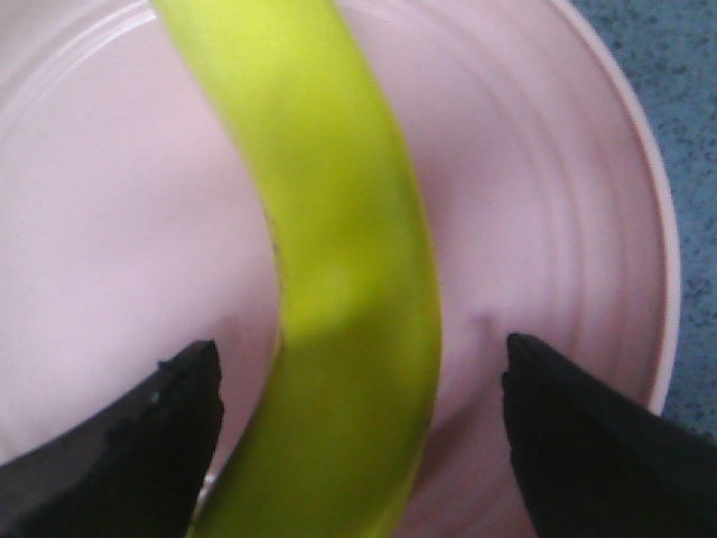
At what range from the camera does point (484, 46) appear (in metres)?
0.155

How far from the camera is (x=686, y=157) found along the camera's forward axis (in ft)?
0.523

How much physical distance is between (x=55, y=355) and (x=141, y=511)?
8.5cm

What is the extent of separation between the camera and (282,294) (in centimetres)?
14.2

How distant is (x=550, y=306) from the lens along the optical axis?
140 millimetres

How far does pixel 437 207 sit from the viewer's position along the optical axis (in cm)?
15.1

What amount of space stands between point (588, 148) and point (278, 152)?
0.078m

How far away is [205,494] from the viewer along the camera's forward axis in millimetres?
132

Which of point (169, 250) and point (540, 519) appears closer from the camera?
point (540, 519)

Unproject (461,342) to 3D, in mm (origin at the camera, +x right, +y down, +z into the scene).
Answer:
(26, 25, 143)

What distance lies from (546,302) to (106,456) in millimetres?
107

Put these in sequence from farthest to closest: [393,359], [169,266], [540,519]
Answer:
[169,266]
[393,359]
[540,519]

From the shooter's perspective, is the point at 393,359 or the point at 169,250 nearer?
the point at 393,359

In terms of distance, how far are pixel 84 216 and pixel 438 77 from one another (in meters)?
0.105

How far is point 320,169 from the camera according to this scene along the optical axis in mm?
137

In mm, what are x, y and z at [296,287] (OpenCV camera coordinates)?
(-16, 10, 137)

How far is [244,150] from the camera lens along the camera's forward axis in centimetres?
14.6

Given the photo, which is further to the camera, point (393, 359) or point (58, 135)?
point (58, 135)

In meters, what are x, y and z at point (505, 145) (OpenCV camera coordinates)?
(0.040, -0.028, 0.151)

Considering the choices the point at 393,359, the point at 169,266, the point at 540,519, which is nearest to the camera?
the point at 540,519

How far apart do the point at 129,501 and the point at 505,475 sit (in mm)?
91

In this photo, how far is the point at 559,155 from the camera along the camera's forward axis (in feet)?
0.474

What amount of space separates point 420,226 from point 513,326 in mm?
35
